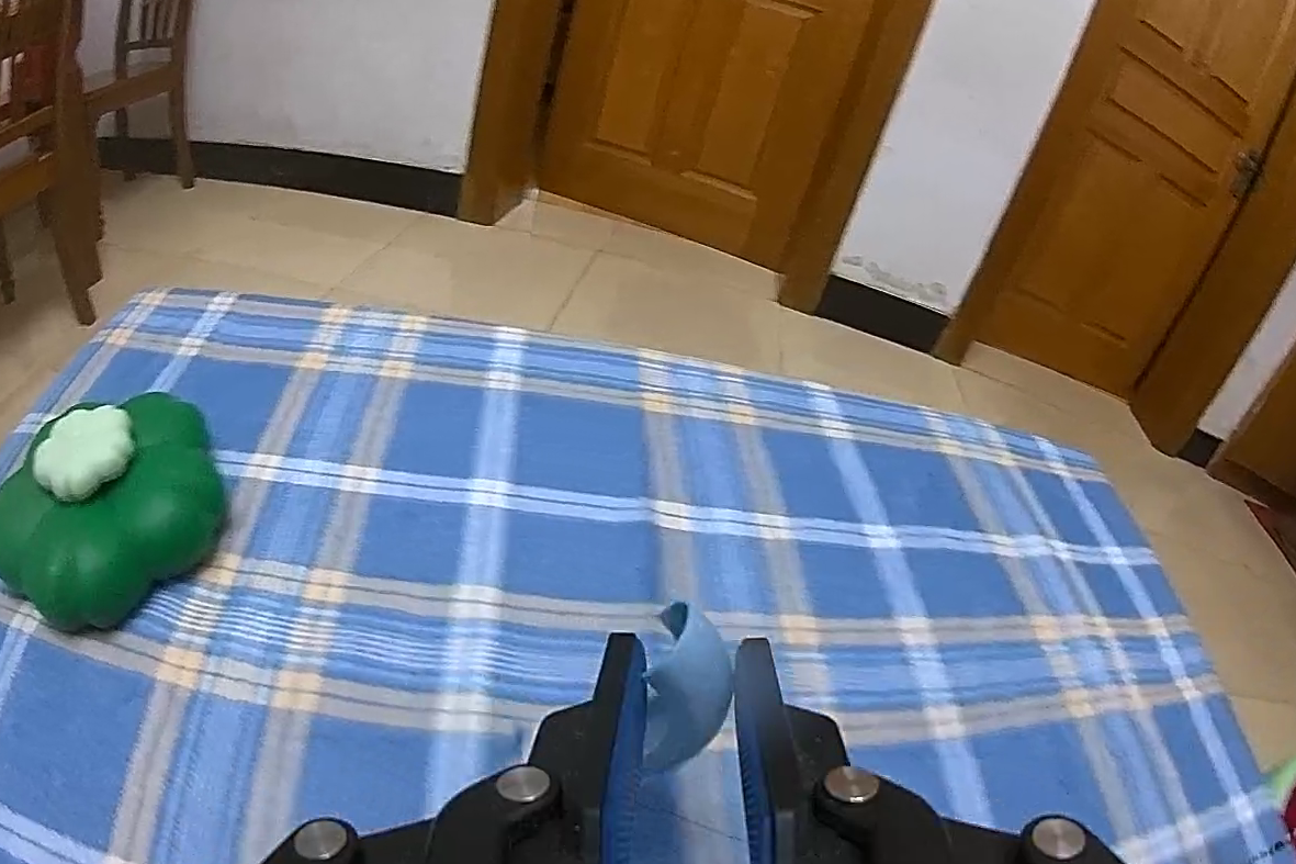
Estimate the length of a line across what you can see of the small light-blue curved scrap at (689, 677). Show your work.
Real span: about 3.1 cm
Edges: (688, 759), (691, 605)
Span in the image = sqrt((691 - 688)^2 + (759 - 605)^2) = 154 px
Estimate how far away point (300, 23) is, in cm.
127.0
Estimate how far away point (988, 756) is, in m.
0.20
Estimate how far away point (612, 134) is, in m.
1.75
